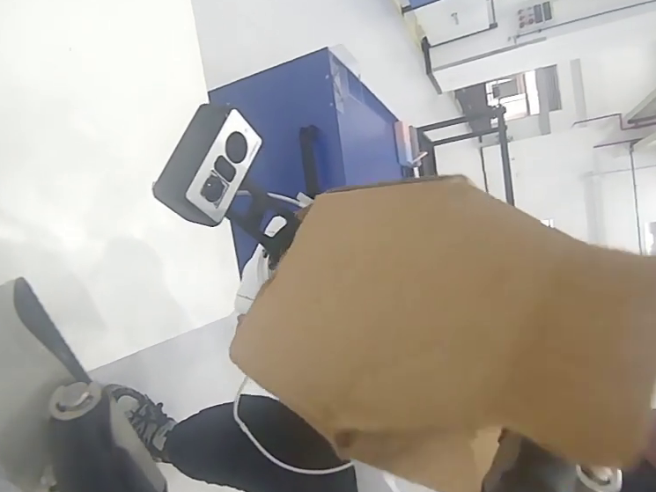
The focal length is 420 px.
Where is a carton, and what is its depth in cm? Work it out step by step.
Location: (423, 320)
Opposite edges: (406, 477), (509, 206)
Size in pixels = √((509 - 406)² + (477 - 206)²) = 290 px
Actual size ≈ 7.7 cm
Distance = focal length × actual size / size in pixels = 420 × 7.7 / 290 = 11.2 cm
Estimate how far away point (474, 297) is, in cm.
10.2
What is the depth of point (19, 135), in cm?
38.8
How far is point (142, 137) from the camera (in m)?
0.525
